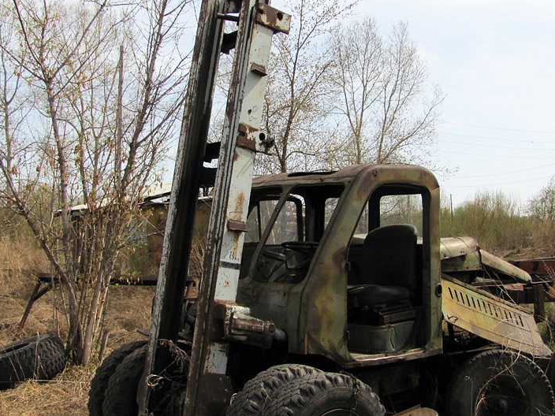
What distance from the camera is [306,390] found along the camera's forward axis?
10.8 ft

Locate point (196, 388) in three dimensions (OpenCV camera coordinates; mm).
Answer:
(-431, 961, 3387)

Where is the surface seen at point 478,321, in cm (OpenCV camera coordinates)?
(148, 84, 474)

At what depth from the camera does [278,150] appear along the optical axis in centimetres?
1690

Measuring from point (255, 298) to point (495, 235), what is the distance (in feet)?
71.5

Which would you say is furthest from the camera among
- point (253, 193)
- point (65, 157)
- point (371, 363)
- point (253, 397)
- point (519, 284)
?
point (65, 157)

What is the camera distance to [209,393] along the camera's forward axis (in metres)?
3.39

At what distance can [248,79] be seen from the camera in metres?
3.61

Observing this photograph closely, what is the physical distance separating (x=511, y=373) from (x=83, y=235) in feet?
15.6

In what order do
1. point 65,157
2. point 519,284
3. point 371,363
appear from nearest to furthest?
1. point 371,363
2. point 519,284
3. point 65,157

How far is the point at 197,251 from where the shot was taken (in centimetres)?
931

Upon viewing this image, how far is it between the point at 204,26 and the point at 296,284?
1717mm

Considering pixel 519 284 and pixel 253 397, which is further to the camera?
pixel 519 284

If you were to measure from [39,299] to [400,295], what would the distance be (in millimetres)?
10263

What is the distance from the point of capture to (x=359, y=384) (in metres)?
3.52

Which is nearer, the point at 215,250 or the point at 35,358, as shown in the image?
the point at 215,250

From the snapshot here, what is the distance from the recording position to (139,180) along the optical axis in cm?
721

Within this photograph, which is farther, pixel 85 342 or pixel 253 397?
pixel 85 342

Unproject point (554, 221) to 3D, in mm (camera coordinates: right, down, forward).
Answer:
(10277, 498, 24141)

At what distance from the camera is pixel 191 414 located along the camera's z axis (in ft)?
11.1

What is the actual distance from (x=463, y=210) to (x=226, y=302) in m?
23.1

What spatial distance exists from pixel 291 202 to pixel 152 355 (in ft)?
5.30

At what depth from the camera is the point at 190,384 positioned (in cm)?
342
